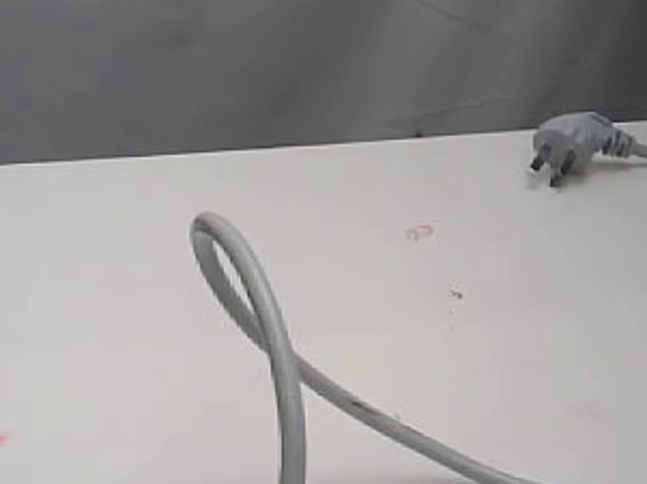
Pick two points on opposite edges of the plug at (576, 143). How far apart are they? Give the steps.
Physical size ≈ 5.4 cm
Endpoints: (533, 160), (617, 127)
Apparent size = sqrt((617 - 533)^2 + (160 - 127)^2) = 90 px
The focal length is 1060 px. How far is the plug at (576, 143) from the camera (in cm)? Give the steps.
Distance = focal length * physical size / apparent size = 1060 * 5.4 / 90 = 63.6 cm
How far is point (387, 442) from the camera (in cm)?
42.9
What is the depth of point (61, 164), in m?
0.675
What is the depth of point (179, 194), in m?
0.631
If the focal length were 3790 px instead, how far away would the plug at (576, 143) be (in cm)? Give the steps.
Distance = focal length * physical size / apparent size = 3790 * 5.4 / 90 = 227.4 cm
